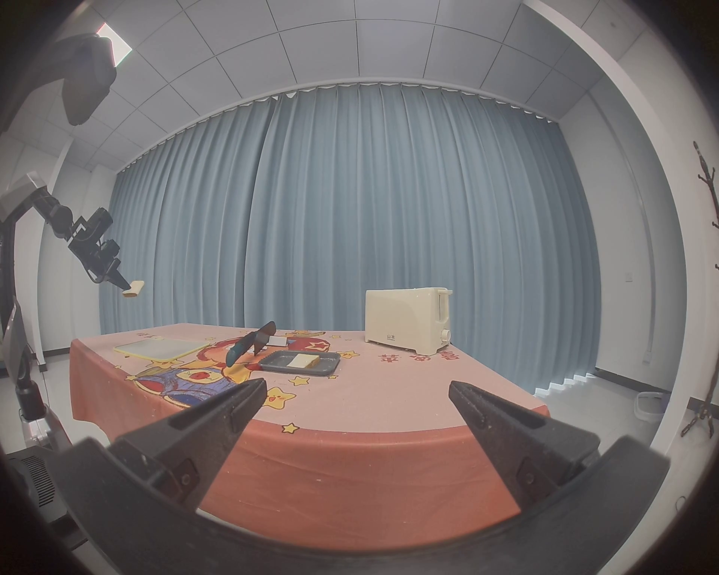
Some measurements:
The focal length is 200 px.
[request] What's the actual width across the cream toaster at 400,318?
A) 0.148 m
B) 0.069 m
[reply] A)
